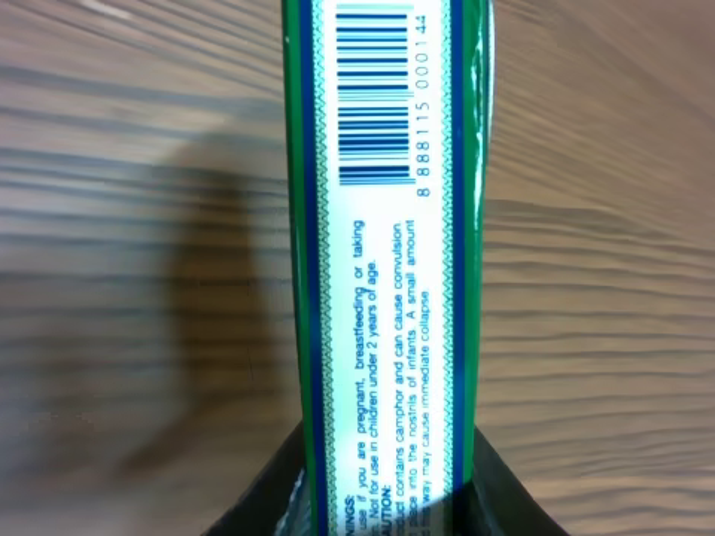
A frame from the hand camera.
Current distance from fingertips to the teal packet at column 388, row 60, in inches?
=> 3
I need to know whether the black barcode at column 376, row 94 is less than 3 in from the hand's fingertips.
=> Yep
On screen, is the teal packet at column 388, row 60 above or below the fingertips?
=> Above
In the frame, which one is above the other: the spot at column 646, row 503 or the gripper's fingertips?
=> The gripper's fingertips
